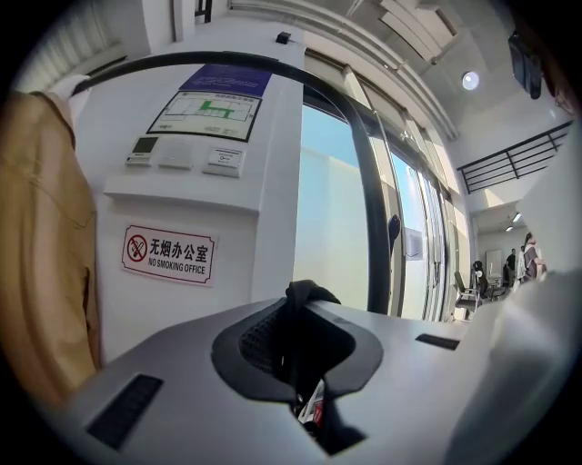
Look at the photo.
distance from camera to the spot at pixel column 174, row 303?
I'd say 24.7 cm.
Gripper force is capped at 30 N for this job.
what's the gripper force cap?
30 N
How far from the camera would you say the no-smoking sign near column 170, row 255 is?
The depth is 26.2 cm.
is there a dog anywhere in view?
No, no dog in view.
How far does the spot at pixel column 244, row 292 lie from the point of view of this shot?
Roughly 30.6 cm from the viewpoint.
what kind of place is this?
It's an indoor office space with white walls and tall windows.
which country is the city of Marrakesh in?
Marrakesh is in Morocco.
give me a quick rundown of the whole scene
A fisheye view of a bright interior with white walls, tall windows and a black curved bar across the frame. Signs and small panels are on the wall at left, next to some tan material at the edge. People and chairs are visible in the background on the right.
